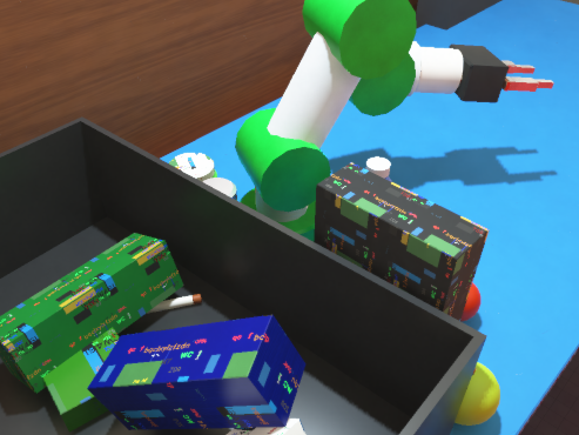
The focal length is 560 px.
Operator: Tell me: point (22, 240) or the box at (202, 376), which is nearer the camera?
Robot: the box at (202, 376)
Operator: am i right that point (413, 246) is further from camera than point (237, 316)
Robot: no
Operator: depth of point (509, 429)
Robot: 60.0 centimeters
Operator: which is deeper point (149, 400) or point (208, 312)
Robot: point (208, 312)
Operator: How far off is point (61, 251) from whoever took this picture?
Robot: 81.8 centimeters
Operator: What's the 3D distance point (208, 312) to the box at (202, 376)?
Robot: 26.4 centimeters
